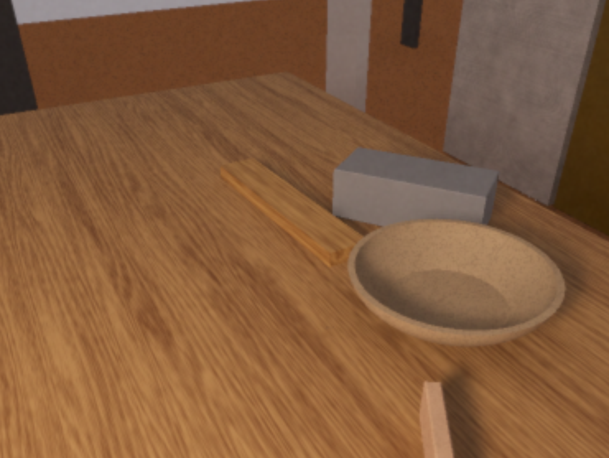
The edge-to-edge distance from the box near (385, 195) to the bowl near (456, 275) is 2.1 centimeters.
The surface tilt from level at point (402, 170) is 0 degrees.
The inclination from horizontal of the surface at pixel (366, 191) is 90 degrees.
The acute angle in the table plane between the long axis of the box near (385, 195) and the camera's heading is 65 degrees.
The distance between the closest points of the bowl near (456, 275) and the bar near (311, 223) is 2.2 centimeters.
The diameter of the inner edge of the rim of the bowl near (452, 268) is 10.6 centimeters.
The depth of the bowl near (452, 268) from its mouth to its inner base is 2.2 centimeters.
